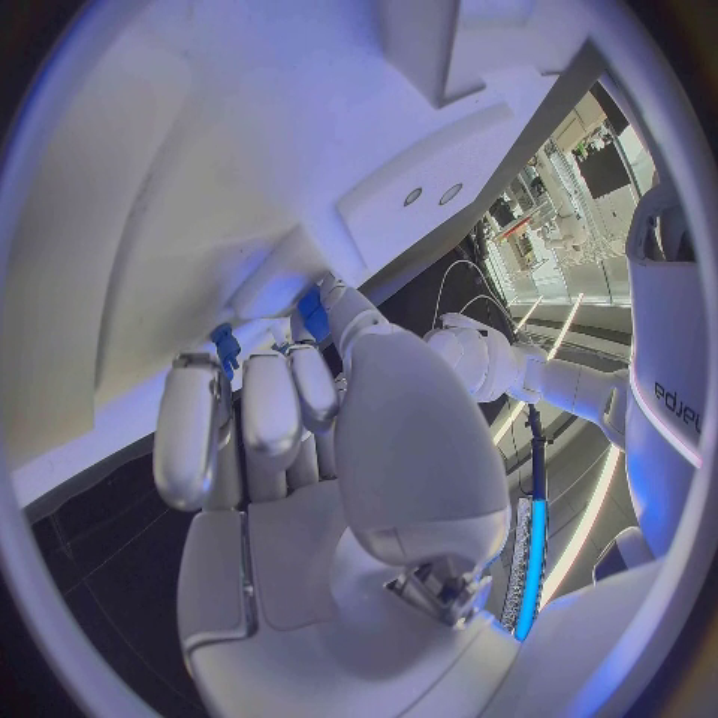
I want to know how far the board @ (226,196) is from the camera. (Unit: inches)
1.8 in.
Depth comparison between the point at (403,228) and the point at (377,141): which is farther?
The point at (403,228).
Given 5 in, is the point at (219,284) nearer the camera than that?
Yes.
does the point at (205,347) exceed 2 in in distance from the camera
Yes.
